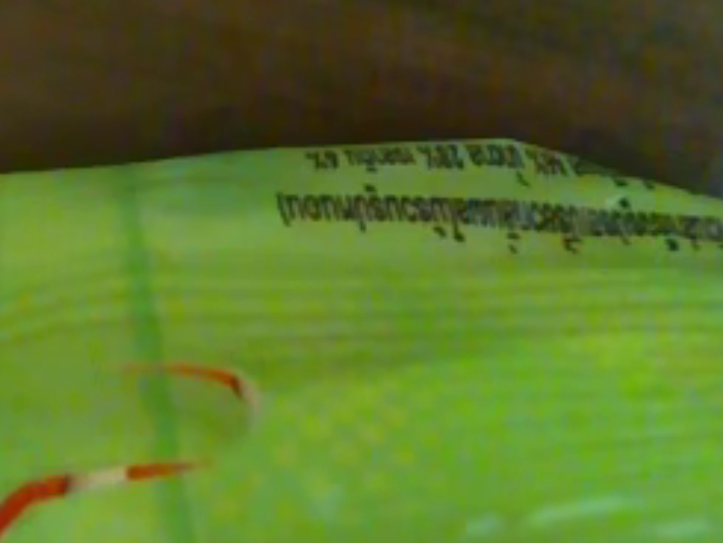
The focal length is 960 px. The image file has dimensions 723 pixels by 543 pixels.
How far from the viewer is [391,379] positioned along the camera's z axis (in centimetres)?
5.8

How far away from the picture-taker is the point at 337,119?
71mm

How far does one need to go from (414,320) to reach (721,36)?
0.106 ft

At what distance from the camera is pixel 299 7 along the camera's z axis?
0.07m

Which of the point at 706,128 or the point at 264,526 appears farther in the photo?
the point at 706,128

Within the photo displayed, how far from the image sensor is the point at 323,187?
6.5 centimetres

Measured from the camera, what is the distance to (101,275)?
0.06m

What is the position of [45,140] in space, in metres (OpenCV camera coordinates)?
(-0.023, -0.010, 0.067)

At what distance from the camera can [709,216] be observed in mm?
72

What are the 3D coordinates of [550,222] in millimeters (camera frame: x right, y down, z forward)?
(12, -3, 68)

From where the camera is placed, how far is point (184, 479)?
5.2 cm

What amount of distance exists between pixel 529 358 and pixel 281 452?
0.055 ft

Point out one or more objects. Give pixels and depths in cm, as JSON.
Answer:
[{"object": "bag", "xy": [361, 435], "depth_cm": 5.5}]

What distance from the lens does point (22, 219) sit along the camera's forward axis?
6.2cm

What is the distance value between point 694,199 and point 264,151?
31mm

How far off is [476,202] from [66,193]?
2.8 centimetres

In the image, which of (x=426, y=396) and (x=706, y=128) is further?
(x=706, y=128)

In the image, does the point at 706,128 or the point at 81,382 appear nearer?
the point at 81,382
